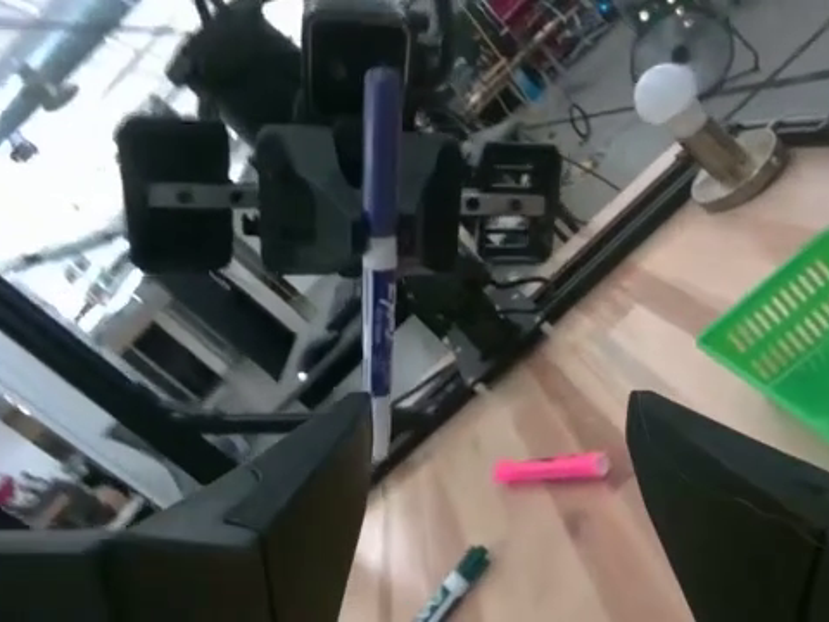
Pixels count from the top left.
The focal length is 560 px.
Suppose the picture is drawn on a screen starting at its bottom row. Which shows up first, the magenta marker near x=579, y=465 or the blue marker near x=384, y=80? The magenta marker.
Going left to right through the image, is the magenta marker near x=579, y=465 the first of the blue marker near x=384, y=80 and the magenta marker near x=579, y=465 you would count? No.
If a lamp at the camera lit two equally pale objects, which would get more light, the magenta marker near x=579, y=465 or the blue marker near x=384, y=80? The blue marker.
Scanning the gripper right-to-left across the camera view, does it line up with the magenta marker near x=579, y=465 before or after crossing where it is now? Before.
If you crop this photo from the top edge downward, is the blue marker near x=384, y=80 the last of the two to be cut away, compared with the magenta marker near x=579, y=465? No.
